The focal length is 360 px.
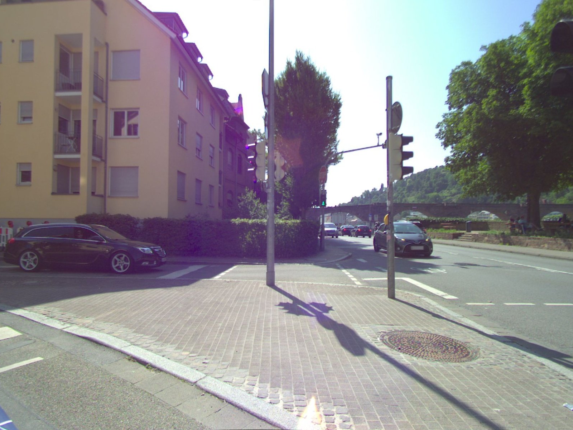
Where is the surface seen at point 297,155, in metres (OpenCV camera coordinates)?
(0.53, -3.12, 19.34)

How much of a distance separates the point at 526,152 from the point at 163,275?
29487 mm

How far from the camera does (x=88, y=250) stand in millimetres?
9811

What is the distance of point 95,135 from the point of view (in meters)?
17.0

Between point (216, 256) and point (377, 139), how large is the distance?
30.2 ft

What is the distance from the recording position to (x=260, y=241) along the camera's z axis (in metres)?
15.0

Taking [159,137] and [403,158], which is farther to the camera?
[159,137]

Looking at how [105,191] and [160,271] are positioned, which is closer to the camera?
[160,271]

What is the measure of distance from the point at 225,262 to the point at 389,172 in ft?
27.3

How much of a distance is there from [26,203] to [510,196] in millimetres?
33894

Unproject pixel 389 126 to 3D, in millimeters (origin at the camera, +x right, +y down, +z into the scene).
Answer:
(1923, -1618, 6898)

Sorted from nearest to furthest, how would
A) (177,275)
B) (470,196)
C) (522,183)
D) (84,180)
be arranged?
(177,275)
(84,180)
(522,183)
(470,196)

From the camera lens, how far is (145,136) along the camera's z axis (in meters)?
16.6

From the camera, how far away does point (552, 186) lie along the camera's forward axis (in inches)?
1139

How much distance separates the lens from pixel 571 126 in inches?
945

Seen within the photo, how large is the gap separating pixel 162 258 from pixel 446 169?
26925 mm

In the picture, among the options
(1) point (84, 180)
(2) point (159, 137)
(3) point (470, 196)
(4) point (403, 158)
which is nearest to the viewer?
(4) point (403, 158)

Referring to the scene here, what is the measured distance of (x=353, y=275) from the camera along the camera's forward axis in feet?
34.1

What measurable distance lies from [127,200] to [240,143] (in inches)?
643

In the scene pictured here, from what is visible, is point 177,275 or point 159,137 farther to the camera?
point 159,137

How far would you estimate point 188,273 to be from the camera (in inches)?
414

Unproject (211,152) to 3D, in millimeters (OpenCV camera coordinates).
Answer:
(-5393, -4311, 25040)

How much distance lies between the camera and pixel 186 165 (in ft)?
63.3
